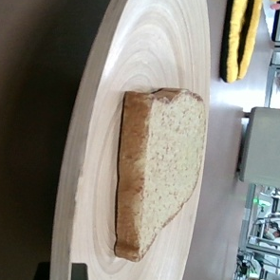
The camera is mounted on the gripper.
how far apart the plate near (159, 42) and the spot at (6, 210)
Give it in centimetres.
15.9 cm

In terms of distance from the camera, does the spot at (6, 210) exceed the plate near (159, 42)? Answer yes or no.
no

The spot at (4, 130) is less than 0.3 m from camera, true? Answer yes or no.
yes

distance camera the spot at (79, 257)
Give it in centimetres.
19.7 cm

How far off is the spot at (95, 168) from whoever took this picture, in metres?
0.209 m

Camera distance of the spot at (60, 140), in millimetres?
218 mm

